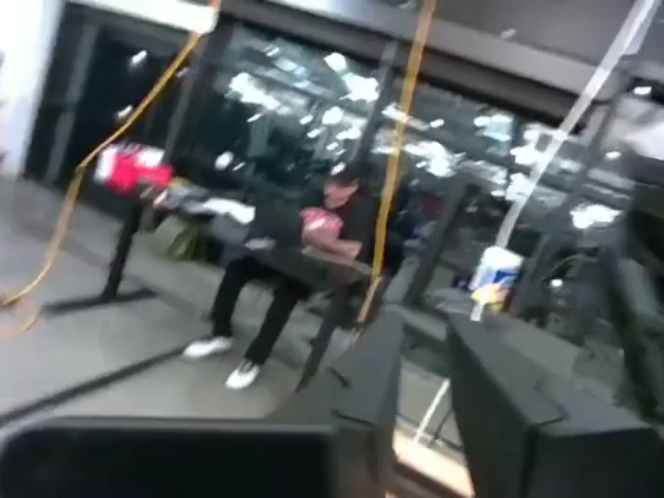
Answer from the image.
As seen in the photo, which lies farther from the camera: the surface at (x=25, y=87) or the seated person at (x=360, y=222)?
Answer:
surface at (x=25, y=87)
As seen in the photo, which lies farther from the camera: the surface at (x=3, y=79) or the surface at (x=361, y=29)?
Answer:
surface at (x=3, y=79)
As seen in the photo, which lies farther from the camera: the surface at (x=56, y=38) or the surface at (x=278, y=90)?
Answer:
surface at (x=56, y=38)
Distance of the surface at (x=292, y=321) from the lens, in cm? Just the number.
Answer:
326
I'd like to know the distance between the surface at (x=292, y=321) and the surface at (x=56, y=38). Use cm. Just the number.
Answer:
343
